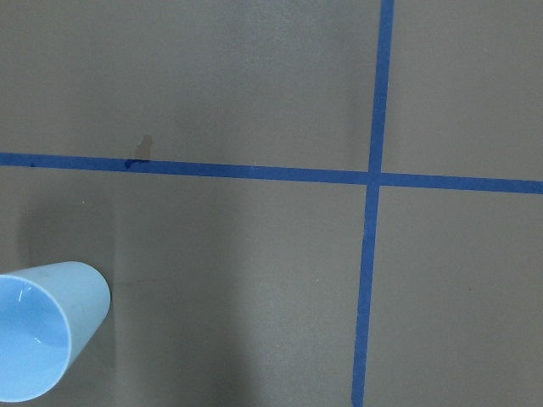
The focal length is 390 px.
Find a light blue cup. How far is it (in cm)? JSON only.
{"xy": [42, 334], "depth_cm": 29.5}
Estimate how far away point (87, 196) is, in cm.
30.4
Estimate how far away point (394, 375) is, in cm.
31.6
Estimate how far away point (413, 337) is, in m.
0.313
